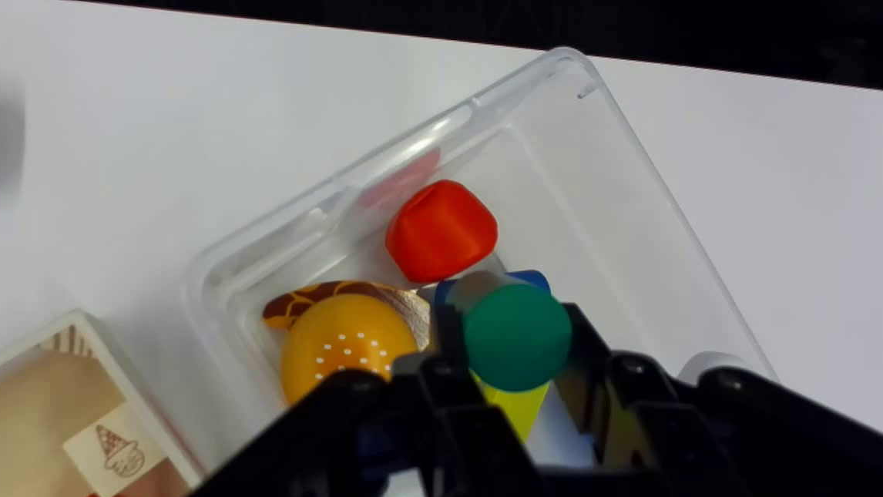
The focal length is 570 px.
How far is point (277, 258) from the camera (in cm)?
23.2
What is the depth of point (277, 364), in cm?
29.6
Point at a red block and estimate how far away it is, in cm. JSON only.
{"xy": [441, 232], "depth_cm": 29.0}
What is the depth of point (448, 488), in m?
0.099
